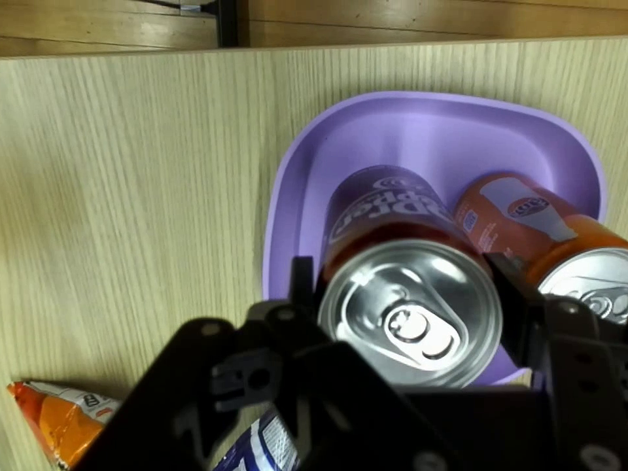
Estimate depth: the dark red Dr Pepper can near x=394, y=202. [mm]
166 millimeters.
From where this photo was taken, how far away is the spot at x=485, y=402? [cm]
9.2 centimeters.
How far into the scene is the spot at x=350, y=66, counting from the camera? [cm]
25.9 centimeters.
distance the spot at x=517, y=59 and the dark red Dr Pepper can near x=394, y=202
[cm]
14.9 centimeters.
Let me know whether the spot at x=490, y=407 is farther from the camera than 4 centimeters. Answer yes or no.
Yes.
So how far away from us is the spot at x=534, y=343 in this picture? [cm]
12.9 centimeters.
